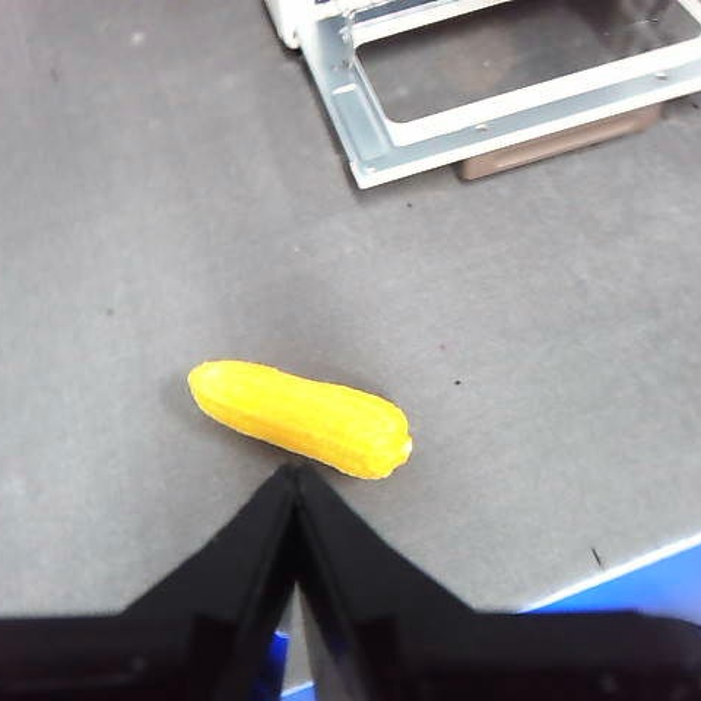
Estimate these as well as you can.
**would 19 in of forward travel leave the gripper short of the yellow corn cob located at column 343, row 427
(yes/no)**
No.

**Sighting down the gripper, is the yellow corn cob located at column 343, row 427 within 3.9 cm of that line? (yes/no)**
No.

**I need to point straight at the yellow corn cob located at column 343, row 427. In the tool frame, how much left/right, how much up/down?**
1.0 in right, 3.4 in down.

